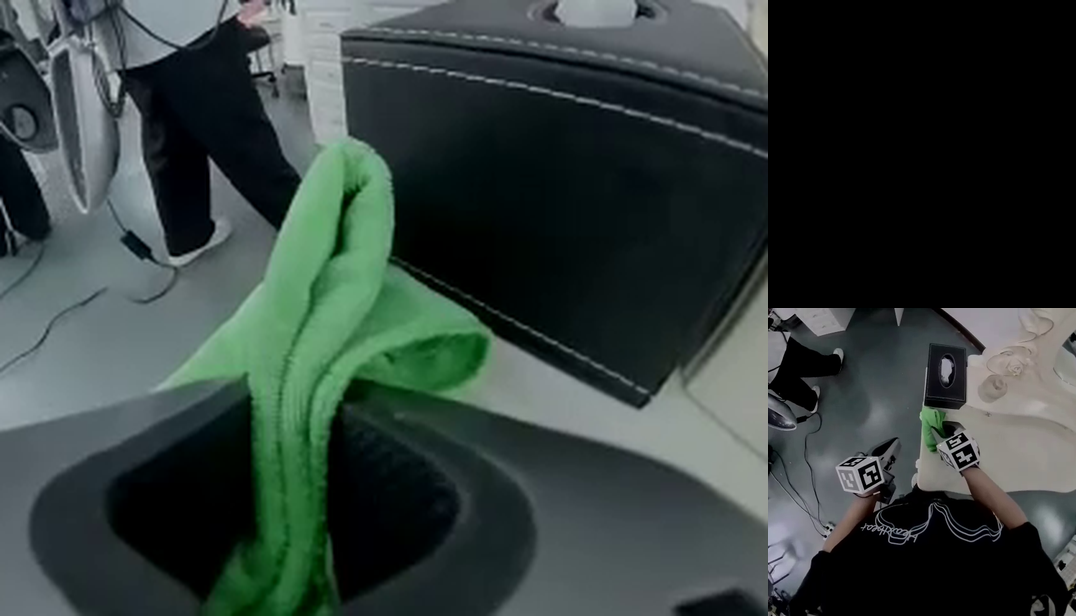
Question: depth of the green cloth at (305, 383)
[inches]
Answer: Approximately 4 inches.

Question: Depth check: which is nearer the camera, point (44, 232) or point (600, 362)?
Answer: That's point (600, 362).

Question: Point (603, 139) is how far from the camera in inches?
Answer: Maybe 3 inches.

Question: Which is the far one, point (633, 181) or point (566, 362)?
Answer: Looks like point (566, 362).

Question: How far into the scene is point (262, 303), counting from the camera in inches?
Answer: It's 4 inches away.

Question: Can you tell how far point (349, 191) is from the camera in inches?
Answer: I'd estimate 4 inches.

Question: dist the green cloth at (305, 383) to point (349, 191) in inches?
Answer: Somewhere around 2 inches.

Question: Taking depth into account, what's the distance between point (44, 232) and point (262, 303) in inches?
Answer: Roughly 79 inches in a straight line.

